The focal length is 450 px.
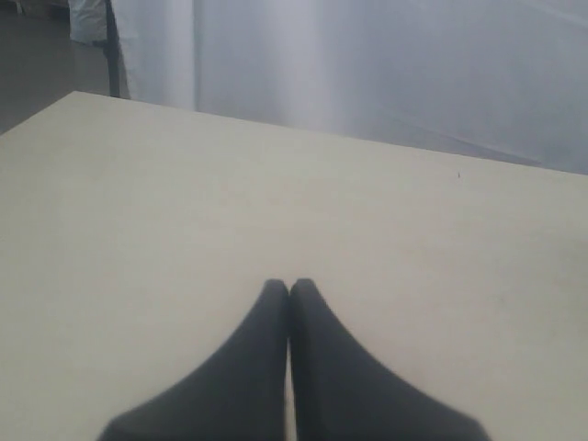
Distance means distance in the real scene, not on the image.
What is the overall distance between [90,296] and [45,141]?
28.1cm

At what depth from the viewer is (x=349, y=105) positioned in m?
0.956

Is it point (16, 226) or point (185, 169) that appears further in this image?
point (185, 169)

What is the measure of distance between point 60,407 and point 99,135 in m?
0.389

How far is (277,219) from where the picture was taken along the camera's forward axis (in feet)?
1.594

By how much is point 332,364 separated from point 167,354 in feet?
0.894

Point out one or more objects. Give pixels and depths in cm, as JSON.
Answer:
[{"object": "grey curtain", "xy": [367, 65], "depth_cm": 91.7}]

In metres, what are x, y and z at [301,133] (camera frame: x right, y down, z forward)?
(0.014, -0.104, 0.701)

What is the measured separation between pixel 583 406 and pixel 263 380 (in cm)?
36.7

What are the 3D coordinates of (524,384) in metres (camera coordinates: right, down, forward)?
(0.175, 0.139, 0.345)

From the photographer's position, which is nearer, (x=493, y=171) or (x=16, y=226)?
(x=16, y=226)

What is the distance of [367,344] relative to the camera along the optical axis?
13.92 inches

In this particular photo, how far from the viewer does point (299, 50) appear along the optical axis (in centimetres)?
88.0

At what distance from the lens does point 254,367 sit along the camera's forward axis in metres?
0.073

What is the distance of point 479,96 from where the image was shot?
965mm

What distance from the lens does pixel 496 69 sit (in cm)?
93.2

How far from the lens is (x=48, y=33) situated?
325.4 cm

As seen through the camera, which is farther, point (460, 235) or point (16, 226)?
point (460, 235)
